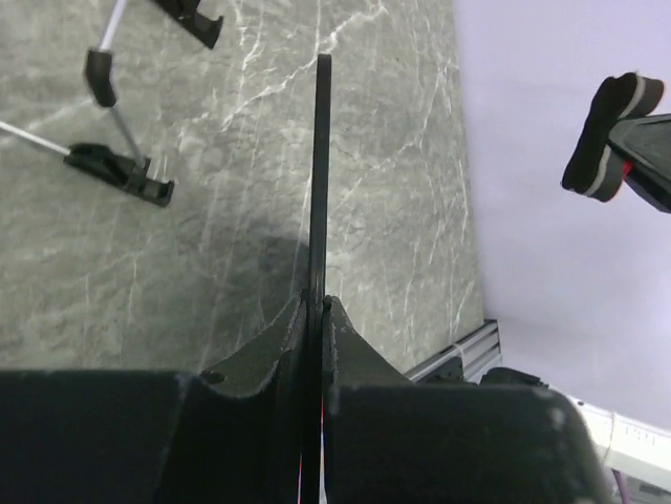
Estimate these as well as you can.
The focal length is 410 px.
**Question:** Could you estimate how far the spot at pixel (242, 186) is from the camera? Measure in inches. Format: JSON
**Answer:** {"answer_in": 14.9}

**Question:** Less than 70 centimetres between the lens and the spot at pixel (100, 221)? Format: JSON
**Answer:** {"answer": true}

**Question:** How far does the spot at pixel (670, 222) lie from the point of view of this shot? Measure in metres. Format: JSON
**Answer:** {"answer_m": 0.631}

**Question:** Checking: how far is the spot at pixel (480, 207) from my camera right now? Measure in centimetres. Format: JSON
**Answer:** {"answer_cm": 82.1}

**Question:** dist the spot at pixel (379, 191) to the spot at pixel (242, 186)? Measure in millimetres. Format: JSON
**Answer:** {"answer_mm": 219}

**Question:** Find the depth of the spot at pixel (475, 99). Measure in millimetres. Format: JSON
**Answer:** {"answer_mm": 805}

